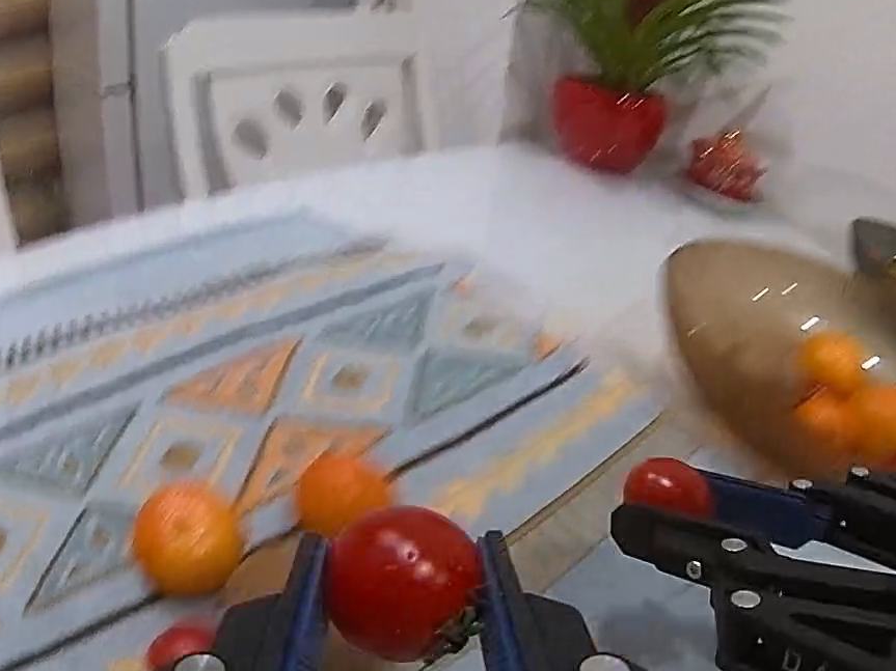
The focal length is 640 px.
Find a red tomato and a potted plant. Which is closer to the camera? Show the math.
Red tomato: pixel (401, 581), depth ≈ 10.5 cm
Potted plant: pixel (644, 20), depth ≈ 62.9 cm
Compare the depths: 10.5 < 62.9
Closer to the camera: red tomato
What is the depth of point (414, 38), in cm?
76.8
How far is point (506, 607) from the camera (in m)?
0.096
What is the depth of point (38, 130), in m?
1.420
